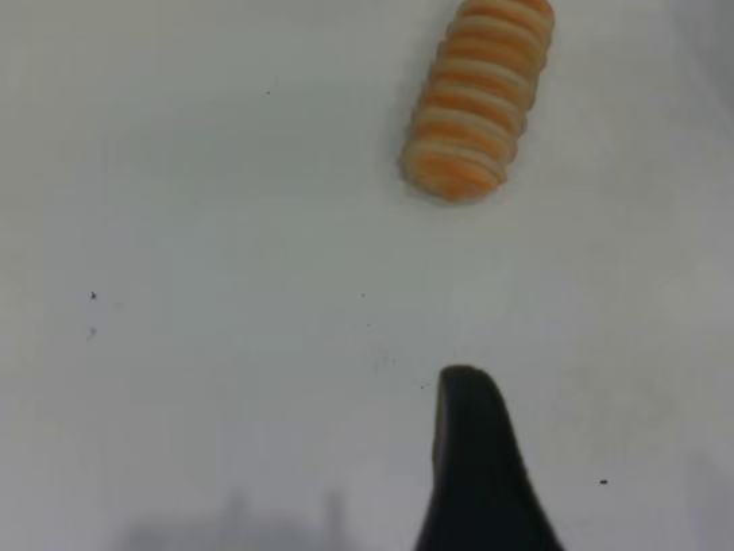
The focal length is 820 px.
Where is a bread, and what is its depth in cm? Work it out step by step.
Pixel: (478, 97)
Opposite edges: (430, 72), (531, 107)
Apparent size = sqrt((531 - 430)^2 + (107 - 72)^2) = 107 px
Actual size: about 6.4 cm
Distance = focal length * actual size / apparent size = 820 * 6.4 / 107 = 49.0 cm
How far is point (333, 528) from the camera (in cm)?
44.1
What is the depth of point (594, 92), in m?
0.530
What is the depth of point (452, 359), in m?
0.472
